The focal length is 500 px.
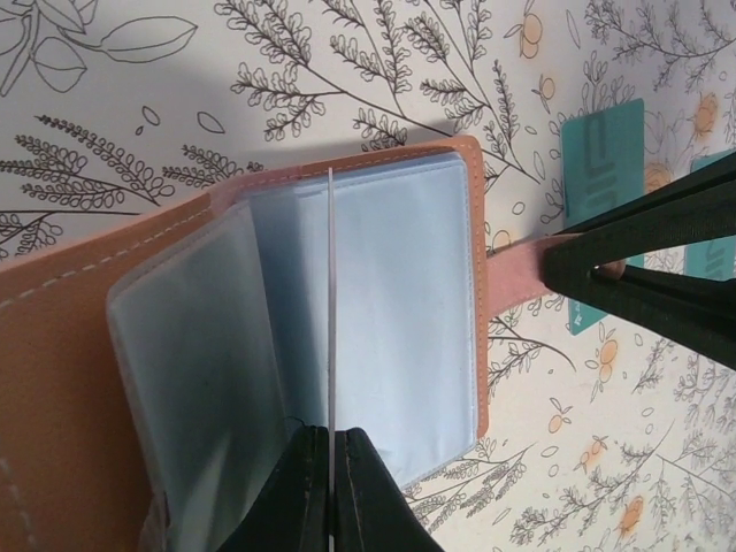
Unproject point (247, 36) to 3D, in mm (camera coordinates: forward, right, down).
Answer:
(111, -28, -55)

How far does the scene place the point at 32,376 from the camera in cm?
6.8

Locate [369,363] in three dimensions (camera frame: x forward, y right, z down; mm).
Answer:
(132, 0, 23)

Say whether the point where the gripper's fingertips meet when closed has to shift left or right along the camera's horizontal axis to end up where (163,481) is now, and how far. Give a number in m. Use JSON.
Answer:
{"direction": "left", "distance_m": 0.029}

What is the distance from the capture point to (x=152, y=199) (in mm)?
105

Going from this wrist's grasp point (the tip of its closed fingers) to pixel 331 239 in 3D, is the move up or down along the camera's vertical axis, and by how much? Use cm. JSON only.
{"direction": "up", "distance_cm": 4.2}

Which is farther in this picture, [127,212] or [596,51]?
[596,51]

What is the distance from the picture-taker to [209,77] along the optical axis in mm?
108

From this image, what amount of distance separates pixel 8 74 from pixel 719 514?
445 mm

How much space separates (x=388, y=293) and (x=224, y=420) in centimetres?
5.3

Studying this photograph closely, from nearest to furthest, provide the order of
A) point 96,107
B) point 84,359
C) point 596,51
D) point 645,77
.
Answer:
point 84,359
point 96,107
point 596,51
point 645,77

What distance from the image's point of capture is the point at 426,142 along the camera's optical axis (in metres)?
0.147

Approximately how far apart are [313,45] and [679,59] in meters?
0.178

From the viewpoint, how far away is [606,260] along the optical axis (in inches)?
6.55

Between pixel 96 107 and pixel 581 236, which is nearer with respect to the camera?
pixel 96 107

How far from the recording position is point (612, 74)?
0.195 metres

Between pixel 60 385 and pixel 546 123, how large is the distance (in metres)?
0.167

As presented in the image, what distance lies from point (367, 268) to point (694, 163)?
199 mm

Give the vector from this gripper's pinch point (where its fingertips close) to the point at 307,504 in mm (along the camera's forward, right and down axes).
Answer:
(-30, -1, -4)

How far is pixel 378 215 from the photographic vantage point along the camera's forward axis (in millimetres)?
123

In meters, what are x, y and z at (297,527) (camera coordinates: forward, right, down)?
(0.059, -0.009, 0.030)

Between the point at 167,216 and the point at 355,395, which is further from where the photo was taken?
the point at 355,395

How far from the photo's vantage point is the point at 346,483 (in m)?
0.070

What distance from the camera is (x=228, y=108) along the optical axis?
11.2 cm

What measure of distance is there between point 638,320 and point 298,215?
12.3 centimetres

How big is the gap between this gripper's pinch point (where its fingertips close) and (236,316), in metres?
0.033

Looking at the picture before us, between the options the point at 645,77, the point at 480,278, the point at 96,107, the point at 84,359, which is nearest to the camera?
the point at 84,359
